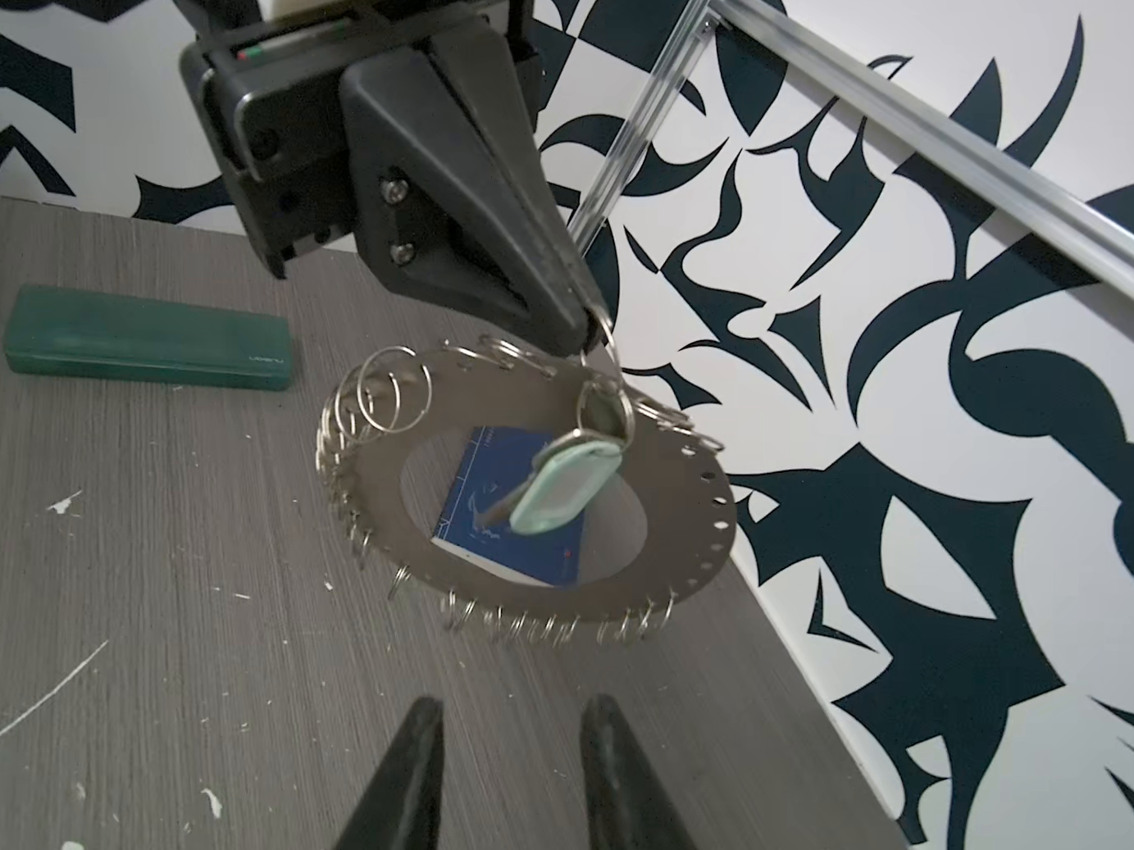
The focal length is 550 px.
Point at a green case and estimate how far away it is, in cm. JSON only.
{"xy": [80, 334], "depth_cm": 42.4}
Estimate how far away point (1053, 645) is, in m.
0.44
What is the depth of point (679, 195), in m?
0.75
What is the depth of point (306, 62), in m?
0.13
